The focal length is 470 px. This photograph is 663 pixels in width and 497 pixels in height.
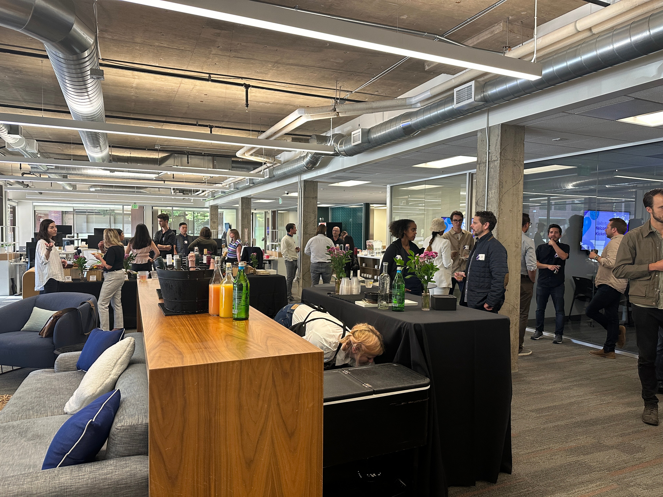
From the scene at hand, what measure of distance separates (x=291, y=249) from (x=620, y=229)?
20.7 feet

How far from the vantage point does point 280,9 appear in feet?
8.64

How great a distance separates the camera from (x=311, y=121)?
8.34 m

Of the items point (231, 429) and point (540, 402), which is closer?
point (231, 429)

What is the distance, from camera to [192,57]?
18.1 ft

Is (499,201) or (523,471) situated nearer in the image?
(523,471)

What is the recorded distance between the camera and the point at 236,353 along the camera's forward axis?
1.60 meters

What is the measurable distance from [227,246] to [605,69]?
8091 millimetres

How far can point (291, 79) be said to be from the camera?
625cm

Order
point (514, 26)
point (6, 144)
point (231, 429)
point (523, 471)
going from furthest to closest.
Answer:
point (6, 144) → point (514, 26) → point (523, 471) → point (231, 429)

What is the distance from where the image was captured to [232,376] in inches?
60.4

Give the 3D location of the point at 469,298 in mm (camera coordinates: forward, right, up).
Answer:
(4566, 1353, -492)

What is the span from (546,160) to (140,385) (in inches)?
268

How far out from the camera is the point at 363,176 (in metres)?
10.7

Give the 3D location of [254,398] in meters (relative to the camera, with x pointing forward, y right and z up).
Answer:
(1.57, -0.26, -0.51)

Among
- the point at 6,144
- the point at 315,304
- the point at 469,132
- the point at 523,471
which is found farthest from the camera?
the point at 6,144

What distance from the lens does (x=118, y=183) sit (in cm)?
1371

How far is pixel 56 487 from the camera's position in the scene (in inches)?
63.2

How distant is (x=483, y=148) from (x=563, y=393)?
9.01 feet

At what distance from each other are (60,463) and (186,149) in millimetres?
10778

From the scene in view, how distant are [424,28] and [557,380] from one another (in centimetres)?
378

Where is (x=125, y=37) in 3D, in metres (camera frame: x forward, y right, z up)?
(4.96, -2.20, 2.26)

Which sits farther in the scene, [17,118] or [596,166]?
[596,166]
